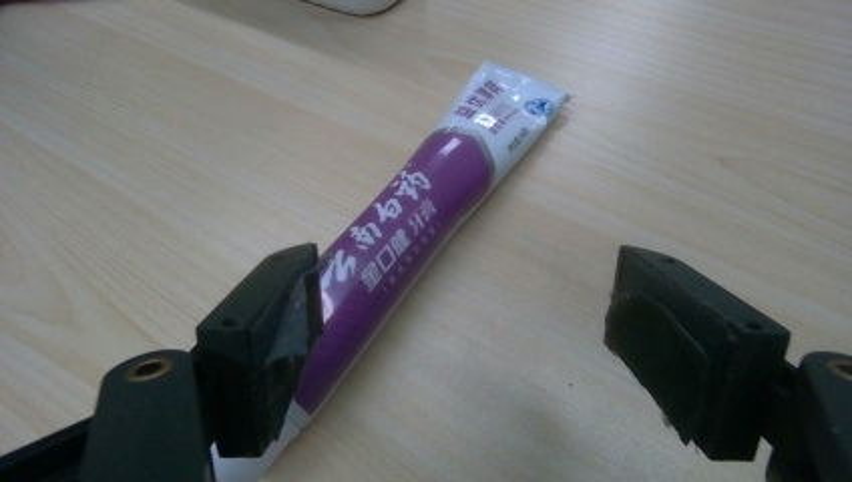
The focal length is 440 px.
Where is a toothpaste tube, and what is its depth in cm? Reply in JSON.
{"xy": [499, 117], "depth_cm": 17.6}
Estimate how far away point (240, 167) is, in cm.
19.3
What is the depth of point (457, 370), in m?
0.14
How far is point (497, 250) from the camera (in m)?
0.17
